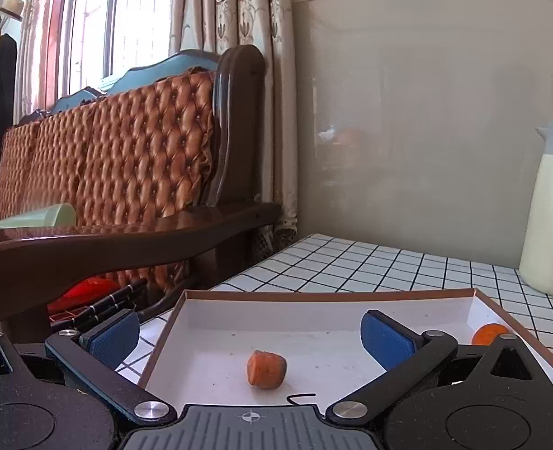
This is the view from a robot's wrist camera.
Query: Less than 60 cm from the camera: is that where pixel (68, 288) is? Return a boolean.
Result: true
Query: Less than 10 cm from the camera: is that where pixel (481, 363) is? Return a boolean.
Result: true
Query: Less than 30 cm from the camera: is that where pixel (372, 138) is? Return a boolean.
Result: false
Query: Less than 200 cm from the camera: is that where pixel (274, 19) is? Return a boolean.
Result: true
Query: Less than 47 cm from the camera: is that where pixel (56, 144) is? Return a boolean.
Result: false
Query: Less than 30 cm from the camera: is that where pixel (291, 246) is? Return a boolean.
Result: false
